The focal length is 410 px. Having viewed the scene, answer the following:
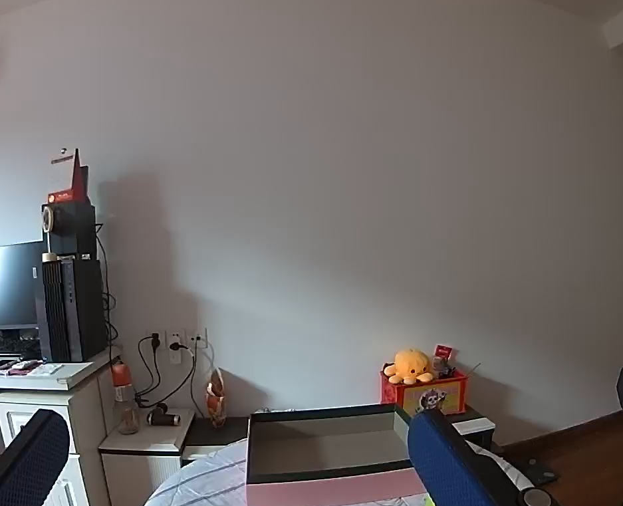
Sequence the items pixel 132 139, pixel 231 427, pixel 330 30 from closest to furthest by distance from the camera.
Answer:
1. pixel 231 427
2. pixel 132 139
3. pixel 330 30

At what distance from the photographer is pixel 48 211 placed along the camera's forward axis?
124.1cm

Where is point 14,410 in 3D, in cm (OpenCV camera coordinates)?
(-91.8, 48.7, 96.4)

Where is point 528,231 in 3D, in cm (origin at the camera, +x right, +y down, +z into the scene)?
(109.3, -13.1, 184.9)

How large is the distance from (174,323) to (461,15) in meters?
2.16

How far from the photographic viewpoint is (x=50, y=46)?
1.57 metres

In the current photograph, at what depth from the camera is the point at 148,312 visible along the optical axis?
157.5 centimetres

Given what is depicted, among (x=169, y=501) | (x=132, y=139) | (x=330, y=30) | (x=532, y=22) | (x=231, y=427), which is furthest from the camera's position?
(x=532, y=22)

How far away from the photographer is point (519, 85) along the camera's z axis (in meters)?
1.91

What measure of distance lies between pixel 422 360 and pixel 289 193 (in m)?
0.86

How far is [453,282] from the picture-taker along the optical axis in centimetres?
177.0

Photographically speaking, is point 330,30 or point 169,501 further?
point 330,30

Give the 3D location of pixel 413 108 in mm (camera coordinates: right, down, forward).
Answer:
(495, -672, 1799)

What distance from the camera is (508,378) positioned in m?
1.79

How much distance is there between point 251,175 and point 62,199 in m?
0.76

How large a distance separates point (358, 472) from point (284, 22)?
1.88 m

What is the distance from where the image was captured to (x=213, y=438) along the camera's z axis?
4.507 feet

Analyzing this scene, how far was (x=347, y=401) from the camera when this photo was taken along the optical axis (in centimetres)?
167.2

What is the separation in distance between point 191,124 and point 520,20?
6.605ft

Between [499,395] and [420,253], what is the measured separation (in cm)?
81.6

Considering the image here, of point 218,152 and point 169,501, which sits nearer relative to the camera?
point 169,501

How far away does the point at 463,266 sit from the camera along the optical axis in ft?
5.84

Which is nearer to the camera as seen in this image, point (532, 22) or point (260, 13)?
point (260, 13)
